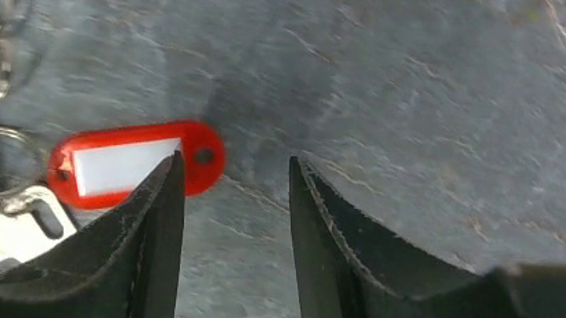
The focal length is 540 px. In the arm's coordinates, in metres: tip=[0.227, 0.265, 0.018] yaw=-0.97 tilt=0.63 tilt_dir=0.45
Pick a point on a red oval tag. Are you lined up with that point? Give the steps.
Red oval tag: at (133, 165)
Going straight down, the gripper lands at: (234, 161)
Error right in the picture ~ -0.028 m
Error up in the picture ~ 0.001 m
Picture right, in the arm's axes = (cos(yaw), sin(yaw)) = (cos(-0.97), sin(-0.97)) = (0.565, -0.825)
Picture up, in the arm's axes = (-sin(yaw), cos(yaw)) = (0.825, 0.565)
Move = error right * picture right + error up * picture up = -0.028 * (0.565, -0.825) + 0.001 * (0.825, 0.565) = (-0.015, 0.024) m
New position = tip + move = (0.227, 0.265) + (-0.015, 0.024) = (0.212, 0.289) m
Length of the move = sqrt((-0.015)**2 + 0.024**2) = 0.028 m
Lined up (within 0.02 m)? 0.028 >= 0.02, so no
